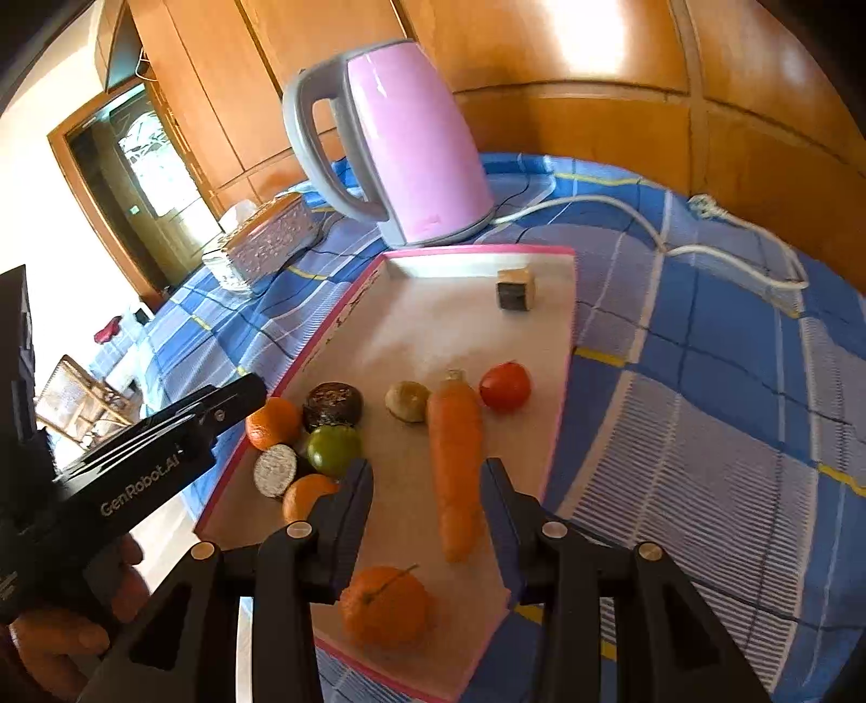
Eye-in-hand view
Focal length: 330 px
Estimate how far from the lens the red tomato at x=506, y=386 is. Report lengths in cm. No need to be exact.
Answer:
18
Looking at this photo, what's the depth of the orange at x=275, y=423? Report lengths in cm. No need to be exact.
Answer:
19
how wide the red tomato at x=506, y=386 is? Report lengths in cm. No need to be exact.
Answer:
3
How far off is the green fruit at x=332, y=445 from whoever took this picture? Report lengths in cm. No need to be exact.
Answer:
18
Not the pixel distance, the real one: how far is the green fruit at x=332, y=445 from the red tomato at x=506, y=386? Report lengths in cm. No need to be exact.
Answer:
10
